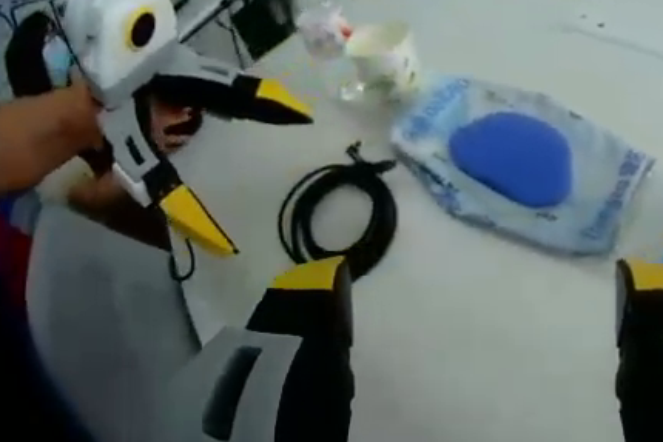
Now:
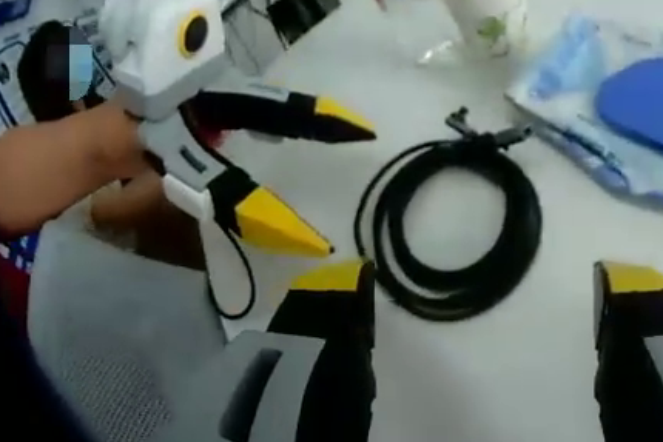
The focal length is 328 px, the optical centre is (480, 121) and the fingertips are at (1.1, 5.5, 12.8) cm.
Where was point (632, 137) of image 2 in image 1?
[470, 173]
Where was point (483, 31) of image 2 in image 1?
[378, 84]
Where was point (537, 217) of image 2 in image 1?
[393, 222]
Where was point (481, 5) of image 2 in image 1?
[376, 66]
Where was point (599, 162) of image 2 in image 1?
[440, 189]
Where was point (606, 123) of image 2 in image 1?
[454, 161]
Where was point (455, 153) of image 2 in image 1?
[348, 174]
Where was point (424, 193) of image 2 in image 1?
[325, 200]
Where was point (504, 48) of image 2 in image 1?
[396, 96]
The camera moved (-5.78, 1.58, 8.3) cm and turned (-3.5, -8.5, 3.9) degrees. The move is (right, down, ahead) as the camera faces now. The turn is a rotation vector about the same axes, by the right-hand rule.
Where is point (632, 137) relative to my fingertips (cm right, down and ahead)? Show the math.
Same point in image 1: (470, 173)
Lens distortion: too large to triangulate
Depth by eye ≈ 18.0 cm
Right of the camera ≈ 9.1 cm
Down from the camera ≈ 1.0 cm
Offset = (right, down, depth) - fingertips = (9.1, 1.0, 18.0) - (1.1, 5.5, 12.8) = (8.0, -4.5, 5.2) cm
Is that point where the fingertips would close? no
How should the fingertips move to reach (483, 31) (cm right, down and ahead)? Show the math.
Same point in image 1: (378, 84)
Lens distortion: too large to triangulate
Depth by eye ≈ 23.4 cm
Right of the camera ≈ 0.2 cm
Down from the camera ≈ -6.6 cm
Offset = (right, down, depth) - fingertips = (0.2, -6.6, 23.4) - (1.1, 5.5, 12.8) = (-0.9, -12.1, 10.6) cm
Is that point where the fingertips would close? no
